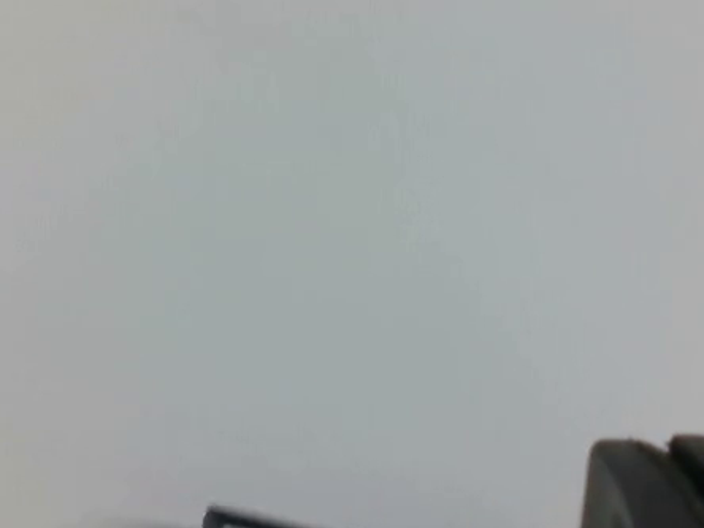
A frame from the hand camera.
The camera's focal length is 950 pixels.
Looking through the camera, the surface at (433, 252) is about 545mm away.
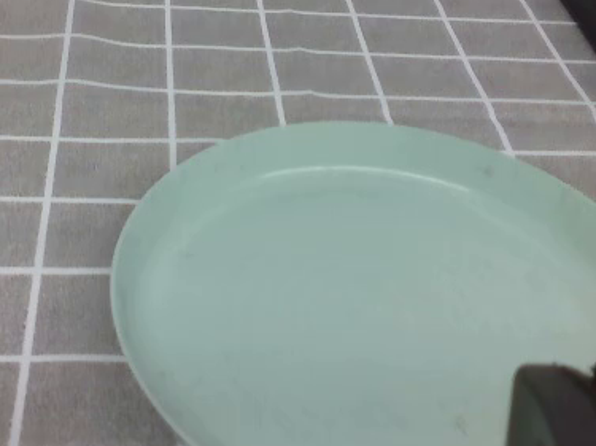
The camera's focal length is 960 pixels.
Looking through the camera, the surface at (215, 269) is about 350mm away.
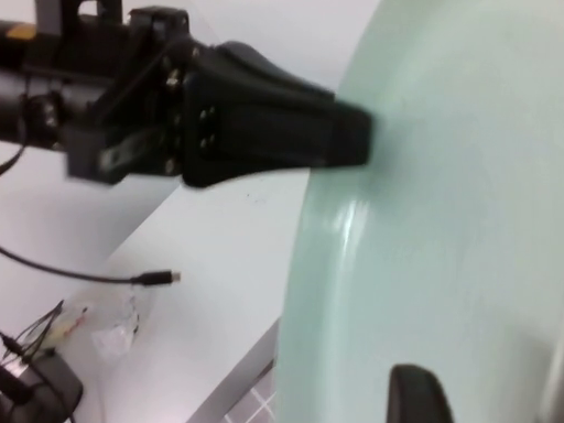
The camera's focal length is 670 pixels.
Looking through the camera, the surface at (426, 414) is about 95mm away.
